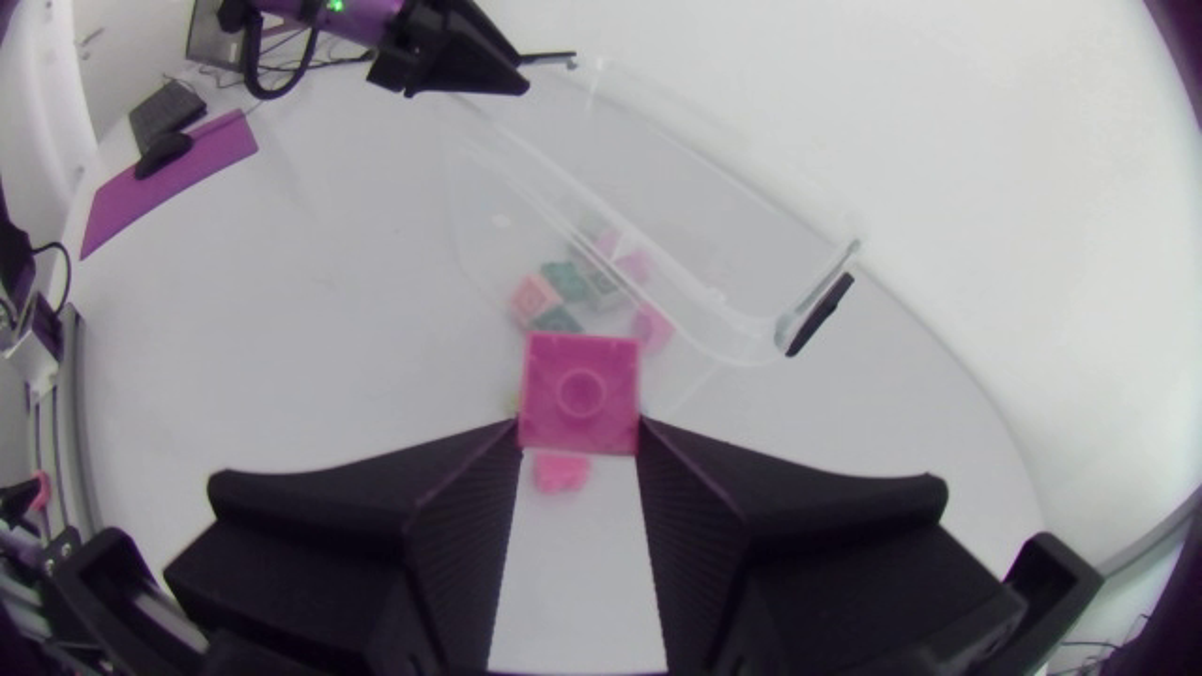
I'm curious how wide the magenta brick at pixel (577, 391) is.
I'd estimate 2.8 cm.
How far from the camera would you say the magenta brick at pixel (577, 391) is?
Its depth is about 10.3 cm.
